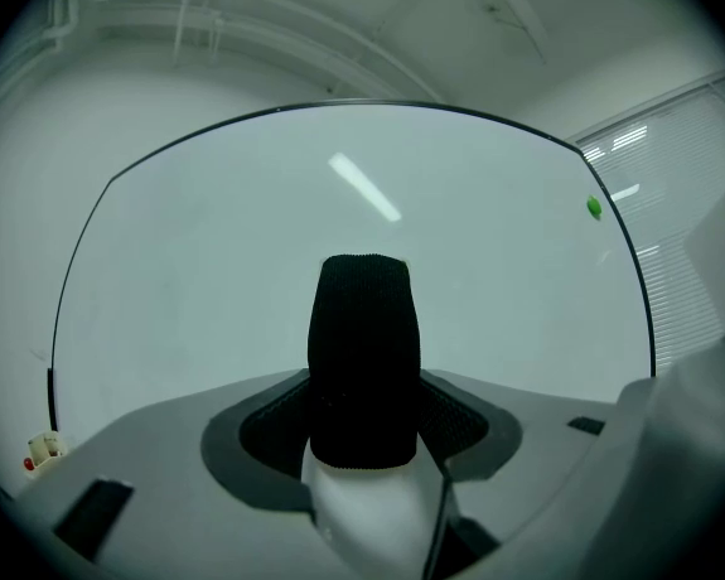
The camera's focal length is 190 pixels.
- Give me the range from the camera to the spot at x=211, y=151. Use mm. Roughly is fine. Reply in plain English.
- I'd estimate 182 millimetres.
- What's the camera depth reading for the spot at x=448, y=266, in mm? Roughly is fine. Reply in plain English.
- About 132 millimetres.
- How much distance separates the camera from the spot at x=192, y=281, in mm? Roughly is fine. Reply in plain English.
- Roughly 133 millimetres from the viewpoint.
